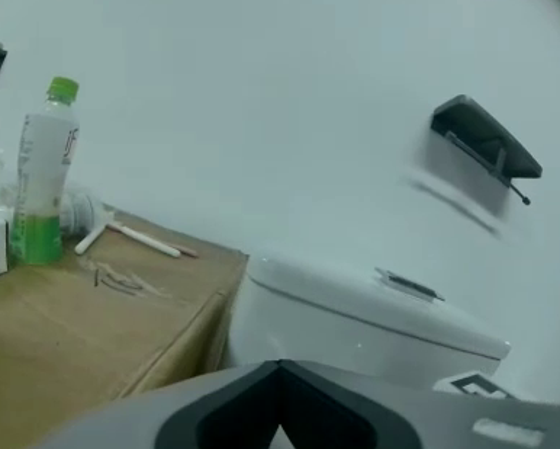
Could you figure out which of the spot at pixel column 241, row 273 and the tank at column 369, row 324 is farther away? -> I'd go with the spot at pixel column 241, row 273.
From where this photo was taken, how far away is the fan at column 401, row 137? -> I can't tell, because I don't see any fan.
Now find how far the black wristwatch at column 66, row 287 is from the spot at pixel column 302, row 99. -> I can't see the black wristwatch here.
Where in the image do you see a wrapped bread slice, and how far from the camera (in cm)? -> I don't see any wrapped bread slice in this image.
